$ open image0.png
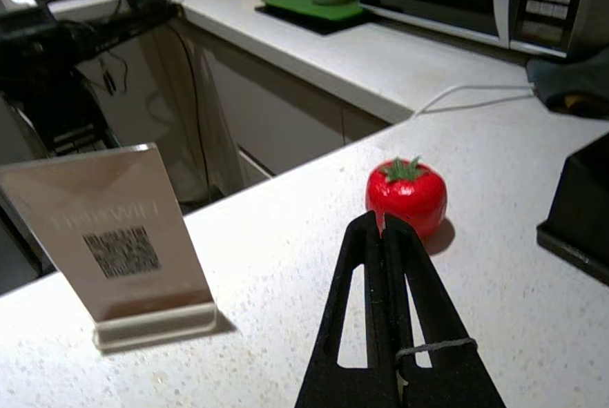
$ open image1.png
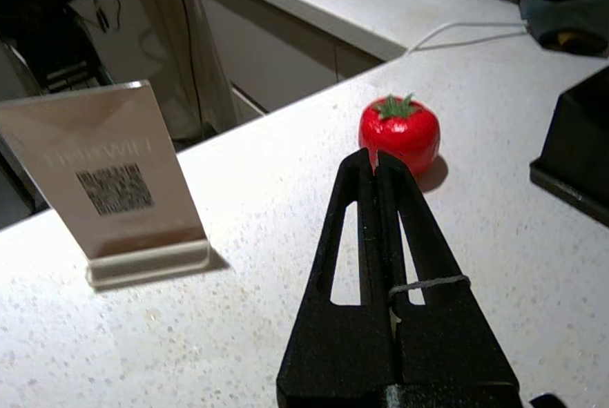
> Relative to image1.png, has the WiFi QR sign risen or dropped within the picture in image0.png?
Dropped
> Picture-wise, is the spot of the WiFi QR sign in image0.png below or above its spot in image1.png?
Below
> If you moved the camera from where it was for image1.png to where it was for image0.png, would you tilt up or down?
Up
